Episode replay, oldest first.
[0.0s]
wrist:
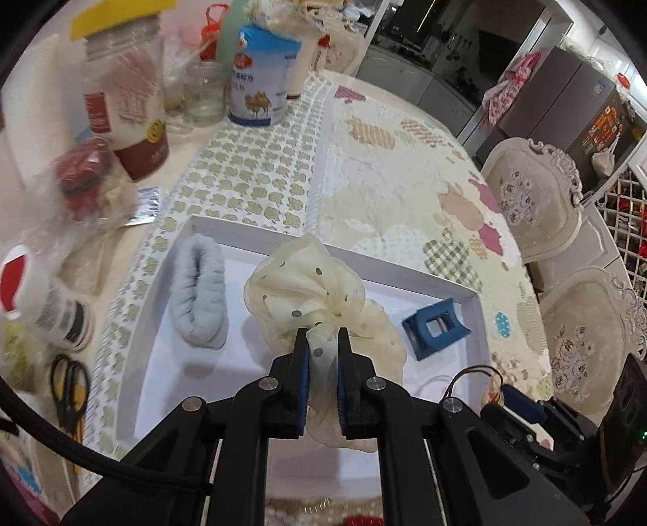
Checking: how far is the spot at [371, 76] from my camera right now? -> 228.0 centimetres
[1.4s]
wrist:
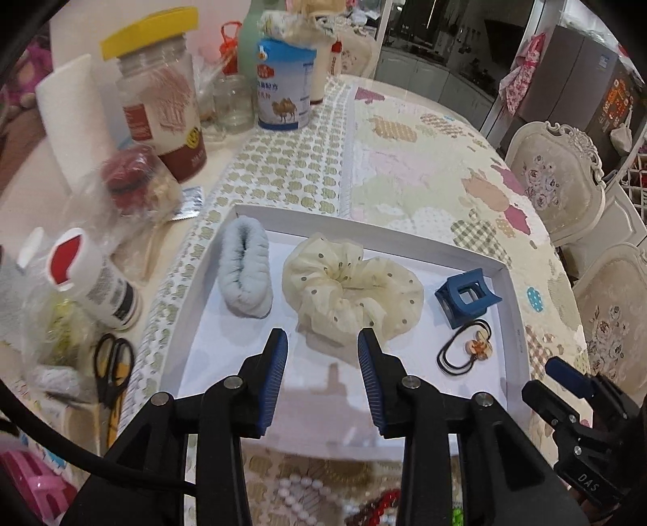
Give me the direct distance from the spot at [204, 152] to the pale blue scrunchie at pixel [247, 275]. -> 25.5 centimetres
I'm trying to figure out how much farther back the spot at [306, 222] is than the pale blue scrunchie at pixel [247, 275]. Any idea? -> 6.4 centimetres
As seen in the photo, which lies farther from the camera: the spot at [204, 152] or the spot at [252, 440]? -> the spot at [204, 152]
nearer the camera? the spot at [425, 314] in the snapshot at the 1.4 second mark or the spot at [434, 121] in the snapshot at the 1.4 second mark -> the spot at [425, 314] in the snapshot at the 1.4 second mark
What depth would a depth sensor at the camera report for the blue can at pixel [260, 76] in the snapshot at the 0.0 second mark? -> 27.2 centimetres
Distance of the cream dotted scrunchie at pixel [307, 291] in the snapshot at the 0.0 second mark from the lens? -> 11.7 centimetres
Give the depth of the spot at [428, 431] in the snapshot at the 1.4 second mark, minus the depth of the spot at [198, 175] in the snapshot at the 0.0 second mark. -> -21.7 centimetres
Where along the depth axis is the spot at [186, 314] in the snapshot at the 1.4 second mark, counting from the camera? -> 18.3 centimetres
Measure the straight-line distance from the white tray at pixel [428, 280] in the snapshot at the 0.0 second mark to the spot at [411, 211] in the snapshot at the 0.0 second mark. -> 13.8 centimetres
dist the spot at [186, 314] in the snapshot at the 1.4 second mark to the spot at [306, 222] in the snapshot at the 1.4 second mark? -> 14.9 centimetres
